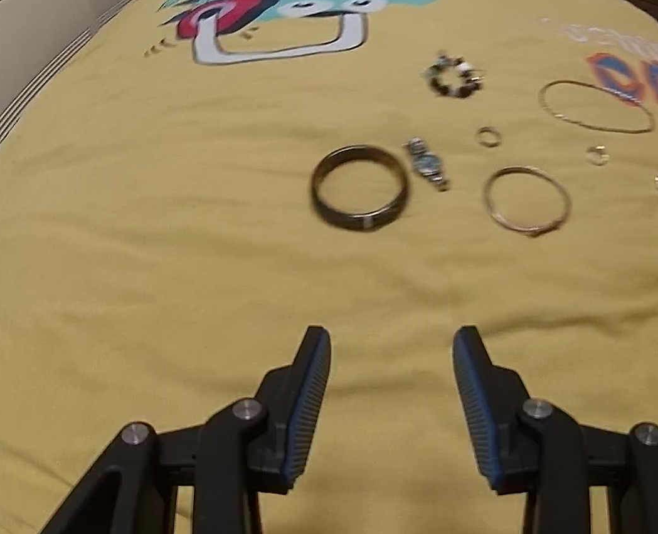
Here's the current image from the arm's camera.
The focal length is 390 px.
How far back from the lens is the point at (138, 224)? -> roughly 29.7 cm
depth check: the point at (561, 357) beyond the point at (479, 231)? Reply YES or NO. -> NO
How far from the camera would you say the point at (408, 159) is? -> roughly 29.2 cm
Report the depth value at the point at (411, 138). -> roughly 30.3 cm
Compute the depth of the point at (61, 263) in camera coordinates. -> roughly 29.0 cm
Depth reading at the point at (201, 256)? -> roughly 27.1 cm
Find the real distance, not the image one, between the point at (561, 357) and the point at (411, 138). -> roughly 20.8 cm
